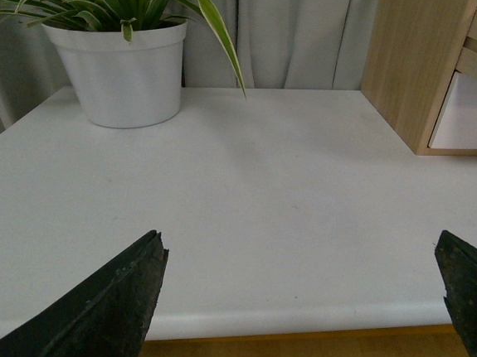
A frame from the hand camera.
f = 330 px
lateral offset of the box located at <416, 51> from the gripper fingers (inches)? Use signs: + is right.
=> 7.6
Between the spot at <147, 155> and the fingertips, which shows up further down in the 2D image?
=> the fingertips
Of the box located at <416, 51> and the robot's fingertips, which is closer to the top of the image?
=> the box located at <416, 51>
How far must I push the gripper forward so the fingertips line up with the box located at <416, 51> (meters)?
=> 0.387
